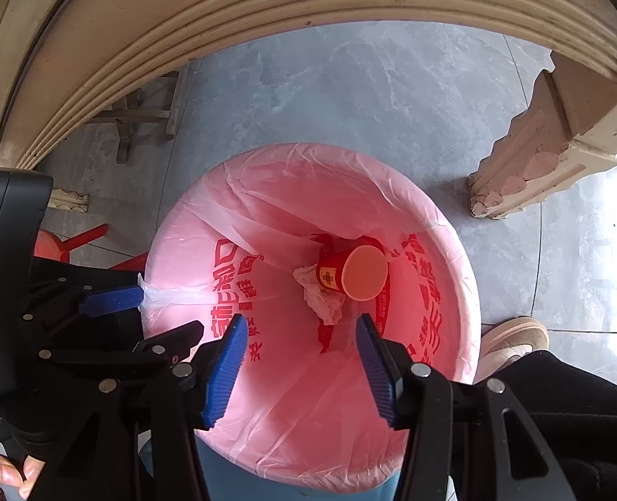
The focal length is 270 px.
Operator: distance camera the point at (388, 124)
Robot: 410 millimetres.
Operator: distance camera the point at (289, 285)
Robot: 377 millimetres.
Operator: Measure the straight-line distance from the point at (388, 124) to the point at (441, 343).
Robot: 382 millimetres.
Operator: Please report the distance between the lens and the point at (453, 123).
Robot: 373 millimetres.
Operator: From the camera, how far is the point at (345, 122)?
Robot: 434 millimetres.
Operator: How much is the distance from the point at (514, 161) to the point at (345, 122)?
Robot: 314 millimetres.
